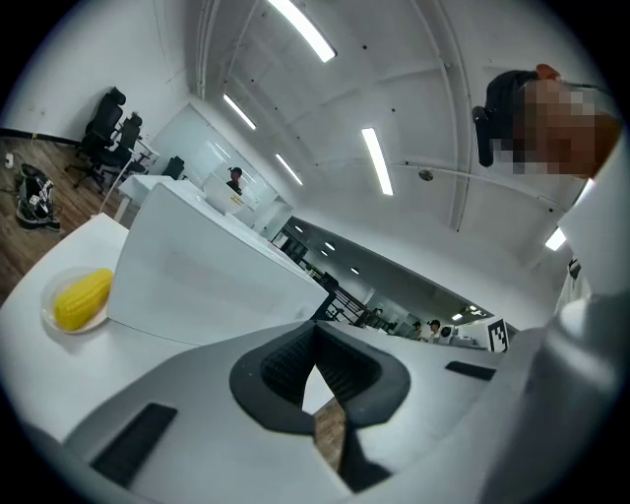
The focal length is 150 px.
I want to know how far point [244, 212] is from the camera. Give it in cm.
I'd say 493.3 centimetres.

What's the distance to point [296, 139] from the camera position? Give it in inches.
Depth: 158.0 inches.

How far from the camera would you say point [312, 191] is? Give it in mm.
Point [312, 191] sits about 5874 millimetres away.

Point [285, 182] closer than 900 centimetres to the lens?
yep

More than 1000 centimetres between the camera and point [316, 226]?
nope

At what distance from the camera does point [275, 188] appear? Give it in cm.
Depth: 525.2 centimetres.

